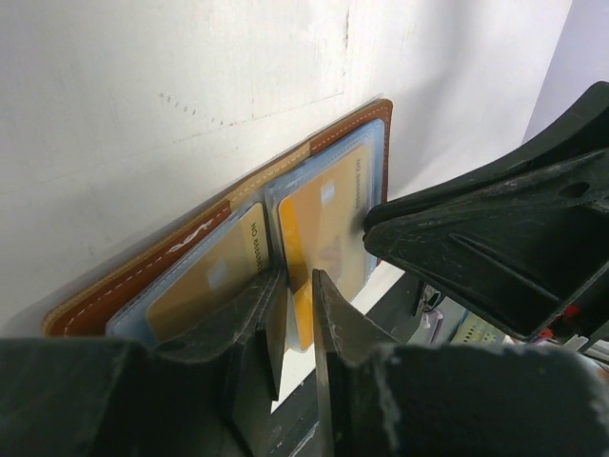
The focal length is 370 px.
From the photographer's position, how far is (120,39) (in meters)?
0.08

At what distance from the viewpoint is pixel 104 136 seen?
0.271ft

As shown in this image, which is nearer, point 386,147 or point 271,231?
point 271,231

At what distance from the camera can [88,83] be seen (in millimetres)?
76

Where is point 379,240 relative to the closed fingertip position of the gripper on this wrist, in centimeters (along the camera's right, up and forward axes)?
(3.5, 1.3, 1.4)

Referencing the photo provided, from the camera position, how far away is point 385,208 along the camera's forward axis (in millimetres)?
177

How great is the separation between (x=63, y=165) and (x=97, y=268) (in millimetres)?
28

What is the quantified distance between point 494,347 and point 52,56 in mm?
87

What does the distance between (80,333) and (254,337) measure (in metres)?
0.04

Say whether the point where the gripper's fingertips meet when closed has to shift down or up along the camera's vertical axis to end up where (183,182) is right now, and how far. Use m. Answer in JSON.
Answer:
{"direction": "up", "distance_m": 0.030}

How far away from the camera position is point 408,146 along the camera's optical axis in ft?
0.73

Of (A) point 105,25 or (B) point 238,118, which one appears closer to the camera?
(A) point 105,25

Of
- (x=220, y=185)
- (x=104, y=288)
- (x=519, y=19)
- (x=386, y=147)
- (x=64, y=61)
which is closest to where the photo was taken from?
(x=64, y=61)

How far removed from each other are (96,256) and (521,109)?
20.54 inches

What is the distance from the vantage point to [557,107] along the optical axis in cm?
55.6

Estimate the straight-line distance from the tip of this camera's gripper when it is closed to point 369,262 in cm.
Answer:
7.5

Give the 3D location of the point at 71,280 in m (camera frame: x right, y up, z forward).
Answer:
(-0.057, -0.012, 0.089)

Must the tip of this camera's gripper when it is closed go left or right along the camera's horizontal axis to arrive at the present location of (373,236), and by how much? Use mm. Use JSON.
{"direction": "right", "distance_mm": 33}

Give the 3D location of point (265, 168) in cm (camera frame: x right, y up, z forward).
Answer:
(-1.5, 2.2, 12.7)

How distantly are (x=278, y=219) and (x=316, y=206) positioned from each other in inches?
0.85

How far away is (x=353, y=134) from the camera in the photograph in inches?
6.09

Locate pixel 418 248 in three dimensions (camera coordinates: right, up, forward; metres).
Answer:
(0.048, -0.007, 0.162)

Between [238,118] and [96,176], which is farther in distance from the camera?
[238,118]

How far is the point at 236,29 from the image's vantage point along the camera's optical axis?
0.10m

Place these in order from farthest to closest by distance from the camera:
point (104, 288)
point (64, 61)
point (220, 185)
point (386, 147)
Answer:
point (386, 147), point (220, 185), point (104, 288), point (64, 61)

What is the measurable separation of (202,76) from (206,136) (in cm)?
1.6

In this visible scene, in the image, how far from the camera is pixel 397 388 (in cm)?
3.2
